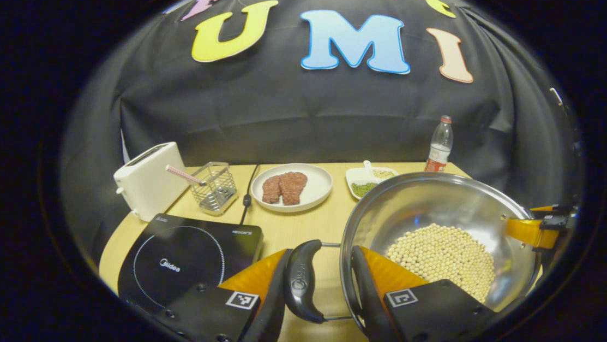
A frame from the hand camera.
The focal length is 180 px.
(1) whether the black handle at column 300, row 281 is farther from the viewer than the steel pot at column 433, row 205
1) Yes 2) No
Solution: 2)
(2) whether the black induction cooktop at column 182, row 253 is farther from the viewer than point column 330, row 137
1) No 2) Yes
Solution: 1)
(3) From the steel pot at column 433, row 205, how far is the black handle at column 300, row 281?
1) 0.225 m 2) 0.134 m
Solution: 1)
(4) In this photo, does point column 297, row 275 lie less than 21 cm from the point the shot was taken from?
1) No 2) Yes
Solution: 2)
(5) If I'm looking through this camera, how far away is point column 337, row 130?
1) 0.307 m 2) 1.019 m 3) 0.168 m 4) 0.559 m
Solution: 4)
